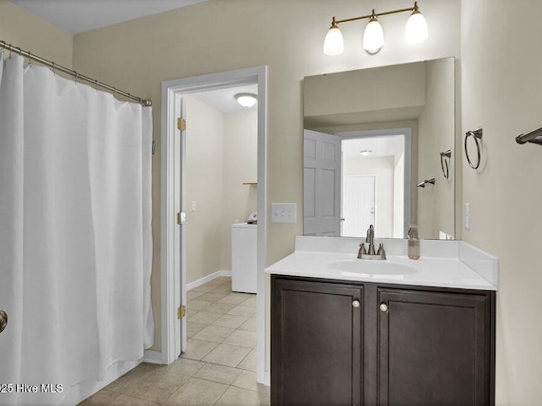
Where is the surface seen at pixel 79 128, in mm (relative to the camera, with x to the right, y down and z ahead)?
(-1055, -411, 1772)

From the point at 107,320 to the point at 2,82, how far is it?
1354 mm

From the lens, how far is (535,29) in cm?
87

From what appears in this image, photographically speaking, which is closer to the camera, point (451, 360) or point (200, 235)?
point (451, 360)

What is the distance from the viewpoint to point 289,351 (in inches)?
55.2

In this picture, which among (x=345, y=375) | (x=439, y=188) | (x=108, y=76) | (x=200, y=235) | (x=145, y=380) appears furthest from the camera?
(x=200, y=235)

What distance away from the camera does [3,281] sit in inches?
56.6

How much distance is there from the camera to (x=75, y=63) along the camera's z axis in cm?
257

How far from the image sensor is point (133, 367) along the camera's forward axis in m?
2.24

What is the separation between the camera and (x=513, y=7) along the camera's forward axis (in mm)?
1015

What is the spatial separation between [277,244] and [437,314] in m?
1.03

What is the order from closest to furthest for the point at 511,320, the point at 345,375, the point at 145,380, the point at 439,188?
1. the point at 511,320
2. the point at 345,375
3. the point at 439,188
4. the point at 145,380

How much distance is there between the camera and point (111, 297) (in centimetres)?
198

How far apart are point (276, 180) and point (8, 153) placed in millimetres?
1343

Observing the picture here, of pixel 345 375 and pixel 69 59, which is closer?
pixel 345 375

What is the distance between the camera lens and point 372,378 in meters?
1.27

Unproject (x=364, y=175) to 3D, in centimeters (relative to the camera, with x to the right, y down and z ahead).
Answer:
(57, -17, 191)

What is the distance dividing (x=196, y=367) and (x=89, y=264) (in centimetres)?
103

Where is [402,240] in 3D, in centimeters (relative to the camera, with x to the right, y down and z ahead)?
(76, 22, 178)

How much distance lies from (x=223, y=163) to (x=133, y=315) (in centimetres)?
318

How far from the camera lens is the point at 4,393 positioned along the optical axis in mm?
1457

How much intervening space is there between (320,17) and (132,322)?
89.2 inches

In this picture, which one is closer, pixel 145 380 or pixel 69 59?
pixel 145 380
